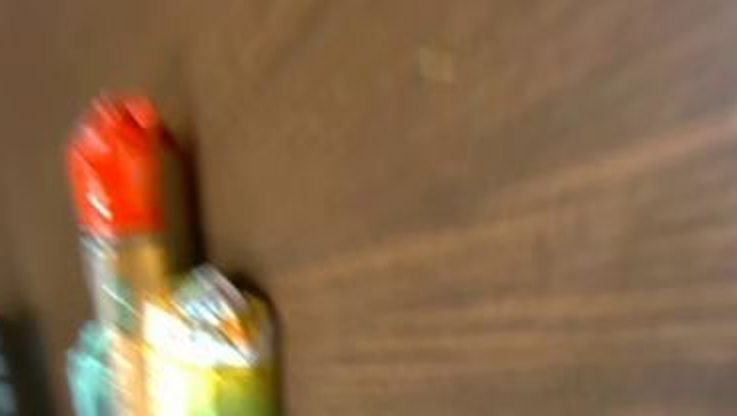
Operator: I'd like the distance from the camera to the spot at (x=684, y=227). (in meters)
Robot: about 0.160 m
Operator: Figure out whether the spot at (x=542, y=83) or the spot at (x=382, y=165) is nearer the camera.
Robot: the spot at (x=542, y=83)
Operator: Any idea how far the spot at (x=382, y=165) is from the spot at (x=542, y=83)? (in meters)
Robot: about 0.069 m
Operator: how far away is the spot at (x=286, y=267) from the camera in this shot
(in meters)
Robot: about 0.290 m
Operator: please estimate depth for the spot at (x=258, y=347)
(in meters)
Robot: about 0.292 m
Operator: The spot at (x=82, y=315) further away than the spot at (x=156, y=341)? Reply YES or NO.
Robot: YES
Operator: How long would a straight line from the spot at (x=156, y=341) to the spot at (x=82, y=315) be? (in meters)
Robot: about 0.256 m
